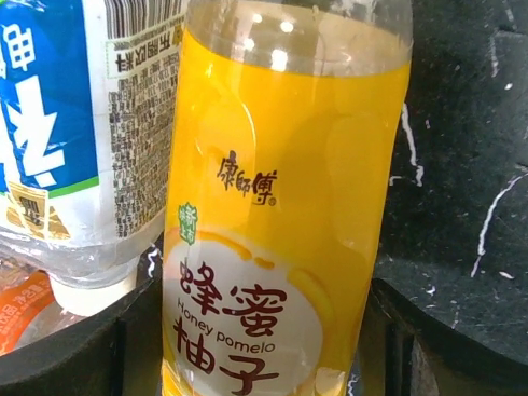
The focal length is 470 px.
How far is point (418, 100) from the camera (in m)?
0.128
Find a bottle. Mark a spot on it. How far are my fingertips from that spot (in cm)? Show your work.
Where the fingertips would meet: pixel (263, 287), depth ≈ 14.9 cm
Bottle: pixel (293, 80), depth ≈ 8.3 cm
Ahead = object depth - fingertip depth = 8.3 - 14.9 = -6.6 cm
Right of the fingertips ≈ 0.9 cm
Down from the fingertips ≈ -4.4 cm
Distance = sqrt(ahead^2 + right^2 + down^2) = sqrt((-6.6)^2 + 0.9^2 + (-4.4)^2) = 8.0 cm
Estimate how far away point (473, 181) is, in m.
0.137
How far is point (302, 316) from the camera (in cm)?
10.7
